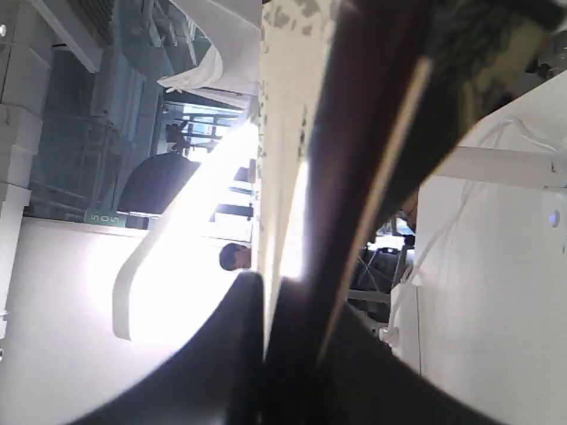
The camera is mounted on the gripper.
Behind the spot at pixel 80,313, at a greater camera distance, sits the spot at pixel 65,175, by 4ft.
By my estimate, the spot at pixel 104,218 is 16ft from the camera.
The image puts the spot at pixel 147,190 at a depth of 14ft.
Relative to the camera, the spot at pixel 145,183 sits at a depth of 14ft.
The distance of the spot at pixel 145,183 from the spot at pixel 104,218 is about 3ft.
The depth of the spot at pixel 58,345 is 13ft.
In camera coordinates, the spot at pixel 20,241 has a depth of 14ft.
